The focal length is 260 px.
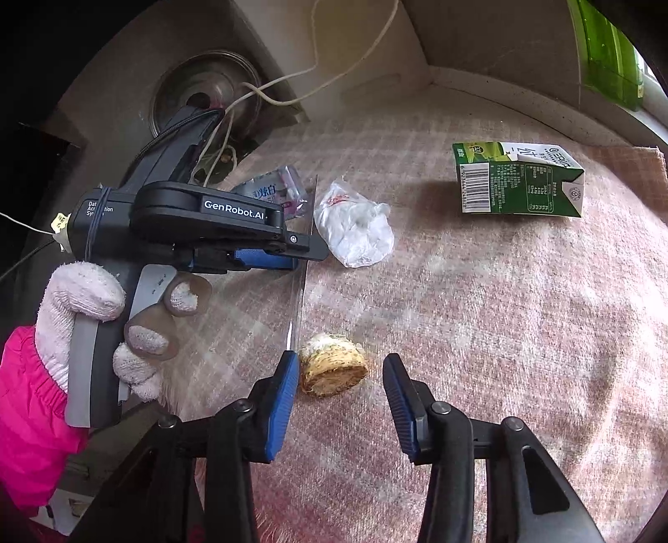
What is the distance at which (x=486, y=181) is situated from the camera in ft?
0.492

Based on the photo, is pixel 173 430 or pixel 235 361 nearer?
pixel 173 430

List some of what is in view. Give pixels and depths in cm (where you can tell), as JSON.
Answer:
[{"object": "metal sink drain", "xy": [205, 92], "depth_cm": 40.3}, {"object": "wrapper", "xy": [355, 230], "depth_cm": 20.2}, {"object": "yellowish food scrap", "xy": [332, 371]}, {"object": "pink checked cloth", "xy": [501, 313], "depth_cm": 13.1}, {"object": "white cord", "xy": [284, 103]}]

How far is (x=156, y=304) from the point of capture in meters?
0.119

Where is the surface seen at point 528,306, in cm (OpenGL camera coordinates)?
(11.7, -1.1, -12.5)

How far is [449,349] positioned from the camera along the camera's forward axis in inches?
5.31

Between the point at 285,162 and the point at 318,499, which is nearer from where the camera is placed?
the point at 318,499

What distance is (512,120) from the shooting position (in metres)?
0.235

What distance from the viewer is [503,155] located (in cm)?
14.0

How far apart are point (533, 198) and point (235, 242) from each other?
20.8 cm

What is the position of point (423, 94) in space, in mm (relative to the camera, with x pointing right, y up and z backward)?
(160, 357, -353)

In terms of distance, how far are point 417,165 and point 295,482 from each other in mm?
297

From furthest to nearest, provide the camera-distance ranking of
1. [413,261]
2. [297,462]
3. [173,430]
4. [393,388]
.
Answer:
[413,261]
[297,462]
[393,388]
[173,430]

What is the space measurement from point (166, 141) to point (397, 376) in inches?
6.80

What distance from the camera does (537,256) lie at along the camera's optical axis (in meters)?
0.136

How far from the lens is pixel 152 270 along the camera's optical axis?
11.9cm

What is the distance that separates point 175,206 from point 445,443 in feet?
0.449

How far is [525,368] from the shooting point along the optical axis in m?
0.107
